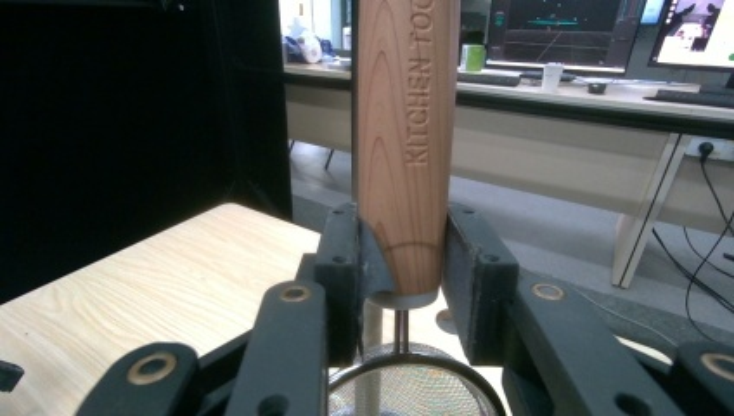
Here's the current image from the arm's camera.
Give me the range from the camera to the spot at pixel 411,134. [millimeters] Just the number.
87
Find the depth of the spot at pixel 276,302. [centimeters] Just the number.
7
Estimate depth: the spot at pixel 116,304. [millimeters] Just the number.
514
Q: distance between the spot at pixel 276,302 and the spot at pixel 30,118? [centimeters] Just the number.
131
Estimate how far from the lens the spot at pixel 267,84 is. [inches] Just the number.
59
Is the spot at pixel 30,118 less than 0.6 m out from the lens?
No.
